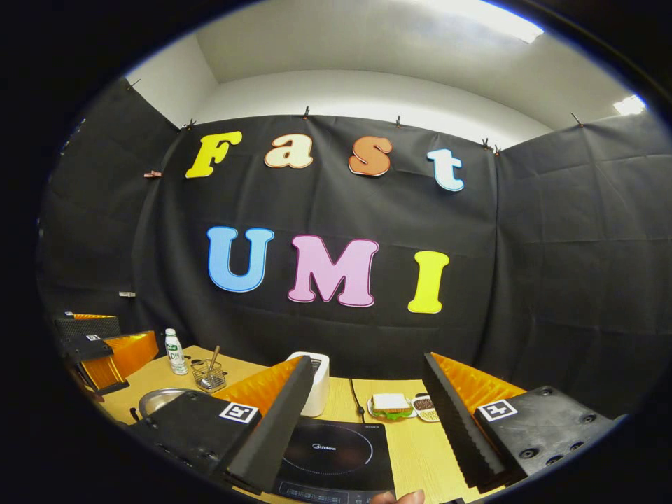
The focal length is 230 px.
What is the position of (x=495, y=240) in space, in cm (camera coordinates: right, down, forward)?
(85.7, -7.8, 99.0)

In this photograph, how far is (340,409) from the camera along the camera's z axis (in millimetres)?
529

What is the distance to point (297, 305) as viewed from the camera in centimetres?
94.9

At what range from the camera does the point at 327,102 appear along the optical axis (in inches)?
47.24

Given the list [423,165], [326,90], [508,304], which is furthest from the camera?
[326,90]

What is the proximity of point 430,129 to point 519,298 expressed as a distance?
1.279 metres

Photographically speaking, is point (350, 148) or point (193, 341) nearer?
point (193, 341)

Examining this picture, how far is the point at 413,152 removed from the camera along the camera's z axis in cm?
108.7

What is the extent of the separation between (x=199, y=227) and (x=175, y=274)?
0.275m

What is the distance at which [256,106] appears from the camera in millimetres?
1174

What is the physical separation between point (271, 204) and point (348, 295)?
0.587 metres

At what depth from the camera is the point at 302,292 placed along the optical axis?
3.146 ft

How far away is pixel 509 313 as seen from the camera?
31.87 inches

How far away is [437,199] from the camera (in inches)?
40.41

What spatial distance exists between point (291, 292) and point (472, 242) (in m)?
0.913

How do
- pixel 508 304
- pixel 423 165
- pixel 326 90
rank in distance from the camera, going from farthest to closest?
1. pixel 326 90
2. pixel 423 165
3. pixel 508 304

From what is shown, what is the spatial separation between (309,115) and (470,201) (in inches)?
42.25

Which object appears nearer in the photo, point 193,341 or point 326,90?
point 193,341

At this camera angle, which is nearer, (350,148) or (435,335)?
(435,335)

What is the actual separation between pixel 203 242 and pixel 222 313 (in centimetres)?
38.0

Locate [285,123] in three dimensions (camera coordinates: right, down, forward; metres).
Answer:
(-0.320, -0.833, 1.073)

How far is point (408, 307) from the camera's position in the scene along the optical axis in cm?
92.4

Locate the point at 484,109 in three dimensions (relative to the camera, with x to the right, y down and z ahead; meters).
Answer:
(1.199, -1.429, 1.223)
